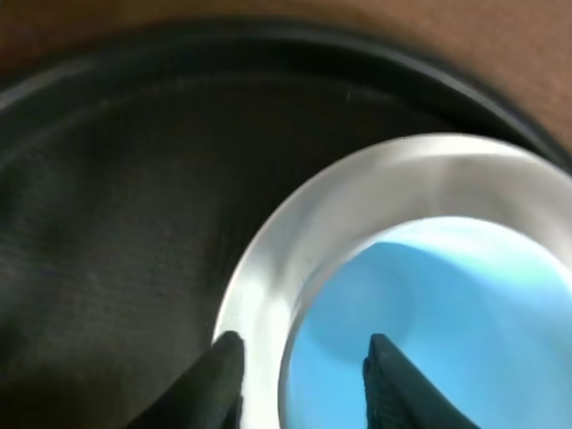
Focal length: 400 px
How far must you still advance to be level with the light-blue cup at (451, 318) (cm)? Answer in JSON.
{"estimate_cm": 6.1}
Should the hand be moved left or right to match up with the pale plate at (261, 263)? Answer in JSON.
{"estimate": "left"}
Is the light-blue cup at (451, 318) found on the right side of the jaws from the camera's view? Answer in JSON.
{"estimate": true}
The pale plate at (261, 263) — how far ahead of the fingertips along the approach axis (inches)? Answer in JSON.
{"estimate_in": 2.1}
